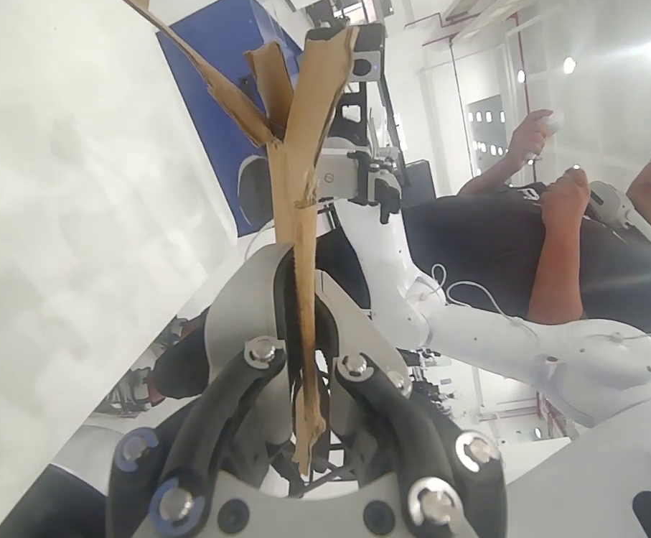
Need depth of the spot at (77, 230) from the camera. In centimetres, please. 31.5 cm
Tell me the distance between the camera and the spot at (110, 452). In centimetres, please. 62.2 cm
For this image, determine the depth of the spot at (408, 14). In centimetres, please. 684.4 cm
